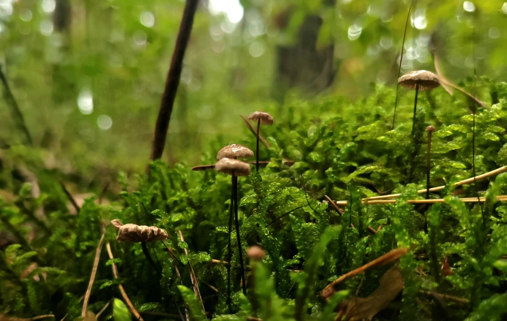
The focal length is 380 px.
- the tall thin mushroom at pixel (x=233, y=155) / the brown mushroom cap at pixel (x=138, y=233) distance (centimetres): 3.0
- the tall thin mushroom at pixel (x=233, y=155) size along longest axis (centimetres): 4.4
- the brown mushroom cap at pixel (x=138, y=233) measured length (centimetres): 1.4
- the small mushroom on moss at pixel (x=235, y=173) size along longest axis (centimetres): 3.3
- the small mushroom on moss at pixel (x=235, y=173) range from camera (centimetres): 8.9
